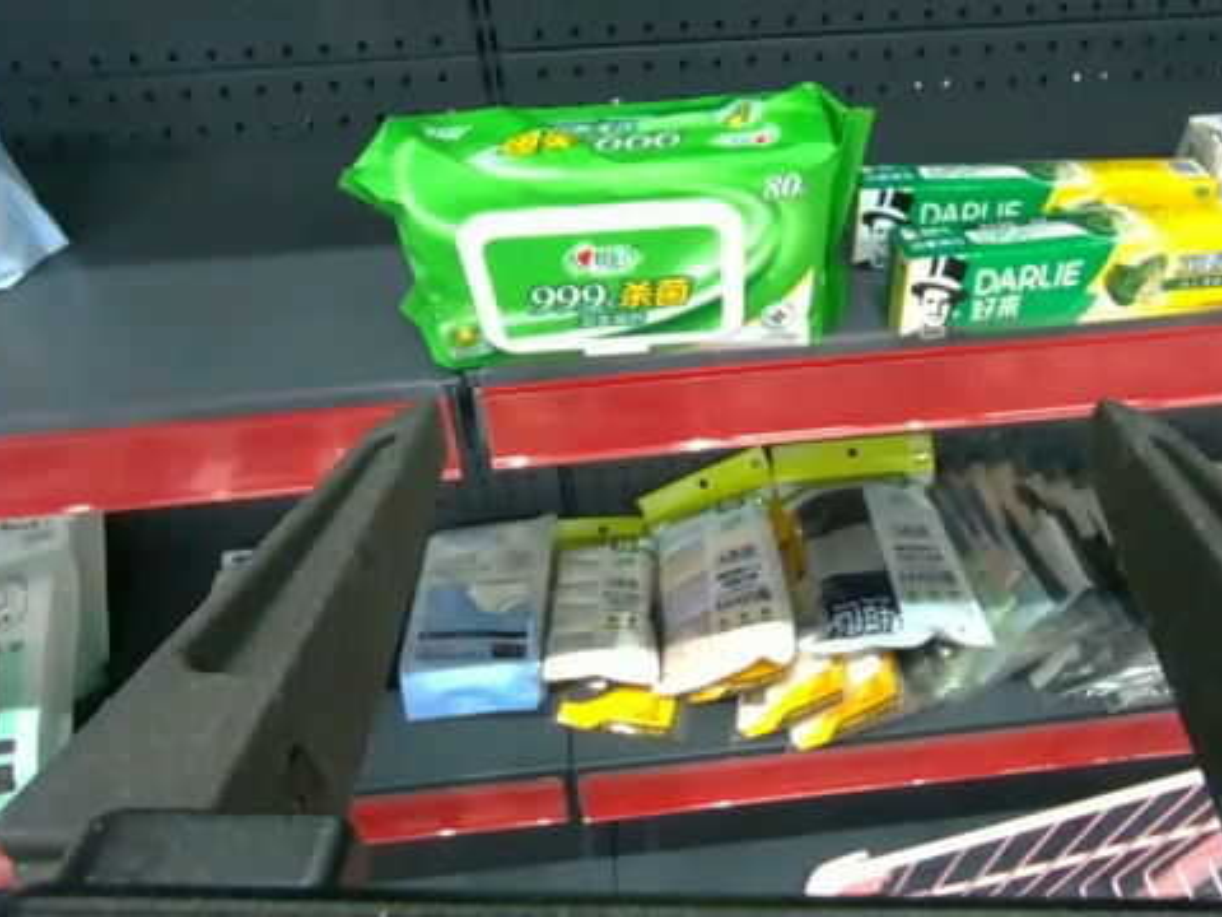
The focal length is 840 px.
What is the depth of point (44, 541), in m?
0.750
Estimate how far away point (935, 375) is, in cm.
44.1
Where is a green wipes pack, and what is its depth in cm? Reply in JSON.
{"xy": [617, 227], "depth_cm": 35.2}
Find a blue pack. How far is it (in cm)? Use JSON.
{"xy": [472, 650], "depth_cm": 76.1}
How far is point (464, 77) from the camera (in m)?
0.580
